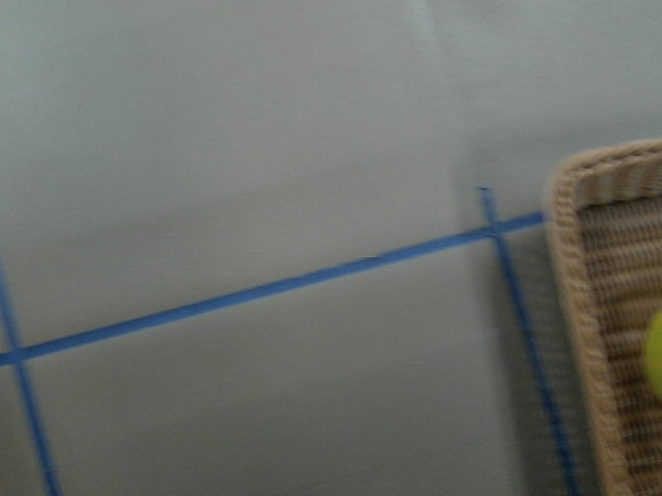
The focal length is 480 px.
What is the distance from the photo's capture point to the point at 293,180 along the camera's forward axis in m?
0.387

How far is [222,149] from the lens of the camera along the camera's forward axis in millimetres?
389

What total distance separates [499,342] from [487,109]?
0.187 meters

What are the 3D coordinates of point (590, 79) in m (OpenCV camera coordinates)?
(0.212, -0.141, 0.393)

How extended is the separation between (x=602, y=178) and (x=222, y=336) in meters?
0.304

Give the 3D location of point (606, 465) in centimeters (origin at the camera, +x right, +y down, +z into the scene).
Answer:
(18.9, 14.8, 32.9)

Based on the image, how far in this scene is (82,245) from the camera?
384 millimetres

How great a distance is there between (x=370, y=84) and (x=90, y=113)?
0.749 feet

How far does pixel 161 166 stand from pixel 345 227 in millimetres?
156

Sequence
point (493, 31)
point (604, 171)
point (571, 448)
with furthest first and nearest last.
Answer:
point (493, 31) → point (571, 448) → point (604, 171)

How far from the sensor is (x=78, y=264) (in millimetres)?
383

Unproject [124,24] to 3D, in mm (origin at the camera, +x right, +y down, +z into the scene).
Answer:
(-169, -186, 392)

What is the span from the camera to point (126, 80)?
15.37 inches

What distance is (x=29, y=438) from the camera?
376mm

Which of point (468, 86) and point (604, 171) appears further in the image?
point (468, 86)

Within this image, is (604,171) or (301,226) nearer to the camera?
(604,171)

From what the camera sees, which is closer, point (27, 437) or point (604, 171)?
point (604, 171)

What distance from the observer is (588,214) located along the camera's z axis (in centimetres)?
37.6

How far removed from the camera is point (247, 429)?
37.8 cm

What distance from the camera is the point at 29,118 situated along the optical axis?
38.8 centimetres

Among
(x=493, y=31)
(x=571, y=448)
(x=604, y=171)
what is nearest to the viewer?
(x=604, y=171)

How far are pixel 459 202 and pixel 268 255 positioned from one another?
15.8 cm

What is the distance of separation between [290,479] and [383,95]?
31.5 cm
